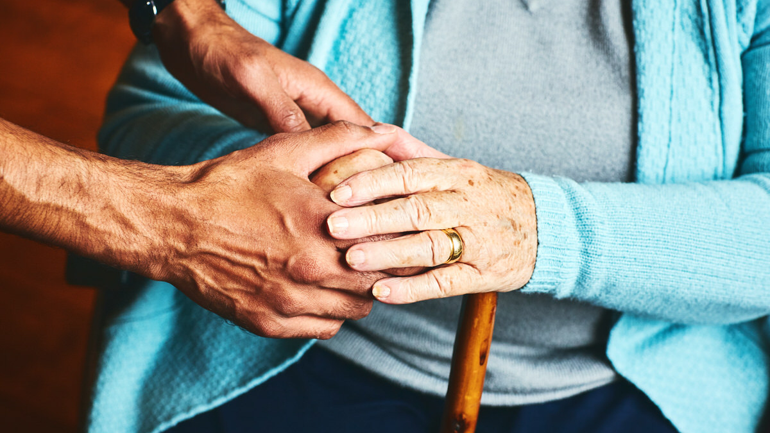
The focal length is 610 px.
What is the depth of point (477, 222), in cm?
38.2
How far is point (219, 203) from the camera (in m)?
0.372
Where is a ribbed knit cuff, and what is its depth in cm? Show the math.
Location: (553, 238)
Edge pixels: (548, 177), (557, 297)
Size in the image = √((557 - 548)² + (297 - 177)²) = 120 px
Actual size ≈ 8.0 cm
Distance = focal length × actual size / size in the image = 610 × 8.0 / 120 = 40.7 cm
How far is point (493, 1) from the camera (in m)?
0.518
